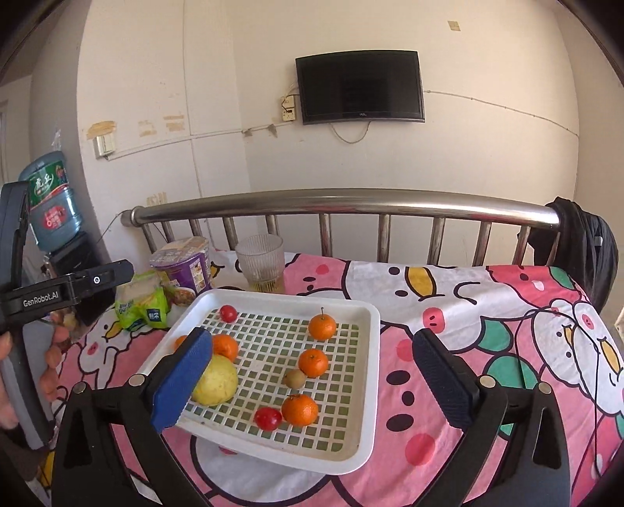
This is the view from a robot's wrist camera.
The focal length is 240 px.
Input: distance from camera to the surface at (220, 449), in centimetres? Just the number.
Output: 20.0
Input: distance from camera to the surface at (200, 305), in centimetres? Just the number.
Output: 39.9
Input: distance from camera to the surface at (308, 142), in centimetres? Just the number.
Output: 145.6
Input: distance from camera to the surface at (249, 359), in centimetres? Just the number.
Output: 31.3
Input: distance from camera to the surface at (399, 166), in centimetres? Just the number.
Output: 136.6
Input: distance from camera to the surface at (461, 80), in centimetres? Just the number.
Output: 93.4
